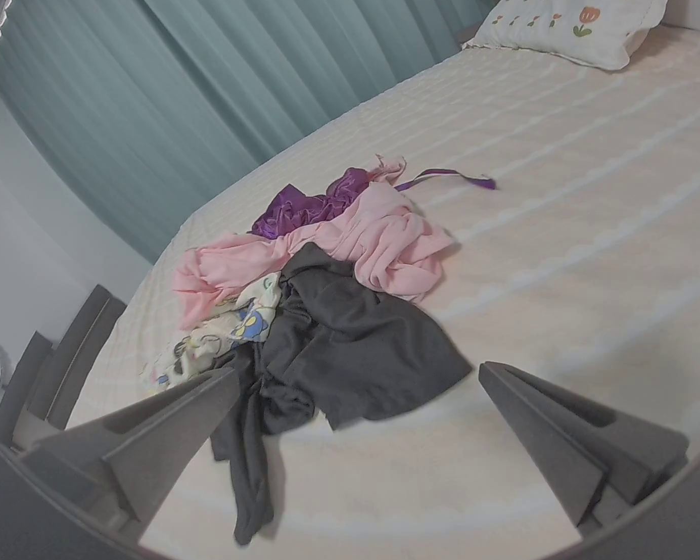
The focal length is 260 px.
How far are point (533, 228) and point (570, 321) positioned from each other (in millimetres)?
101

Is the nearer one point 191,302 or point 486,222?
point 486,222

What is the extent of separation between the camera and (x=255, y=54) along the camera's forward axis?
0.965 m

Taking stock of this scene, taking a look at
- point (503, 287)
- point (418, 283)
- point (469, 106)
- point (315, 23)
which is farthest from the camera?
point (315, 23)

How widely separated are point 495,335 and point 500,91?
49.8cm

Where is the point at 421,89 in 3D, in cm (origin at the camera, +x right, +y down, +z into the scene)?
(21.6, -55.5, 63.4)

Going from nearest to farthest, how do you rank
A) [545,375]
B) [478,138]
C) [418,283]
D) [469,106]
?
[545,375] < [418,283] < [478,138] < [469,106]

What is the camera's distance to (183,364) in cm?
29.8

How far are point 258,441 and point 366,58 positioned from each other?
144.7cm

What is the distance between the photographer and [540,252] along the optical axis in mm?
202

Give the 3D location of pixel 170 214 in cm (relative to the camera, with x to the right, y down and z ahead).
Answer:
(-139.0, -46.7, 173.7)

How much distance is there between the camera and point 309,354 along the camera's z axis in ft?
0.831

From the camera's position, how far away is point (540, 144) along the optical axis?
0.873ft

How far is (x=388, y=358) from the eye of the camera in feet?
0.699

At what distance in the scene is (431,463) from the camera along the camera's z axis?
0.162 metres

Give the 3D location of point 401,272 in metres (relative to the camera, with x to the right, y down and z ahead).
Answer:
(0.048, -0.007, 0.241)

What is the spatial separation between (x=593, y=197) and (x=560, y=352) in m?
0.162

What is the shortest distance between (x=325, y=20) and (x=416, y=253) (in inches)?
52.05

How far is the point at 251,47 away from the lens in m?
0.935

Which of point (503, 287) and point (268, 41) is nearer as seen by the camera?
point (503, 287)

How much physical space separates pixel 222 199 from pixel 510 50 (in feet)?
4.089

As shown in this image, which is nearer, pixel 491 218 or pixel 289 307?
pixel 491 218

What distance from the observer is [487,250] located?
237 mm
